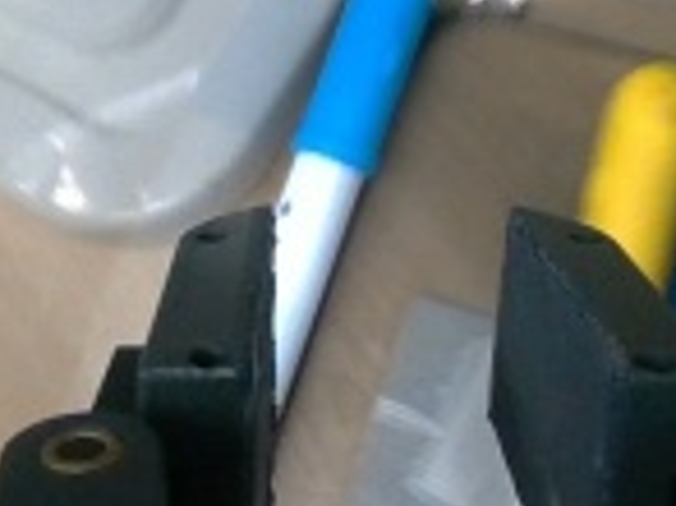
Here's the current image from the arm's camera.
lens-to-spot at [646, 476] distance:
3.1 inches
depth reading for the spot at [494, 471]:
7.7 inches
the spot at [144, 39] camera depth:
8.8 inches
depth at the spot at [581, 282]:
3.5 inches
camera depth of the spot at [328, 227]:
7.9 inches
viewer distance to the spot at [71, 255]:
8.9 inches
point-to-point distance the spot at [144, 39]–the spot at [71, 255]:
2.0 inches
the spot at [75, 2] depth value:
9.0 inches
